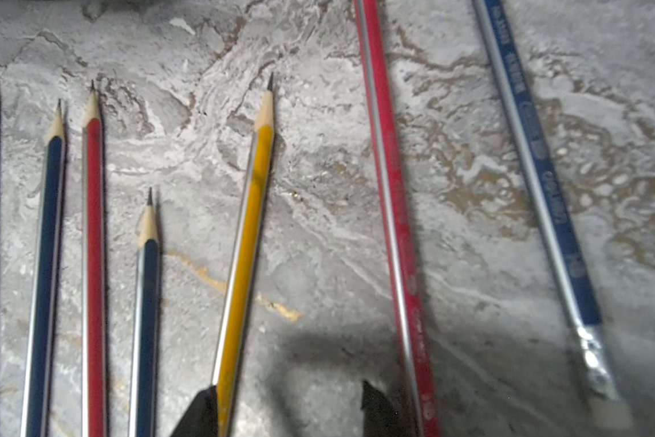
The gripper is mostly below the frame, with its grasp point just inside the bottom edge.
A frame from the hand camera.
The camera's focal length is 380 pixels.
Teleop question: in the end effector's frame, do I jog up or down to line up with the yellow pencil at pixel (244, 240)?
To aim directly at the yellow pencil at pixel (244, 240), the end effector must shift, in its own frame, up.
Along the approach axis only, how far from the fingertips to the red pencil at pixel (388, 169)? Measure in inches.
Close to 1.6 inches.
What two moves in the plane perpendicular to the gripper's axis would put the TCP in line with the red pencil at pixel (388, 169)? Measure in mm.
The in-plane displacement from the gripper axis to the red pencil at pixel (388, 169) amounts to 27 millimeters to the right and 44 millimeters up.
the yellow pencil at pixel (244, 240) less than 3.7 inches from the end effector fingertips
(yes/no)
Yes
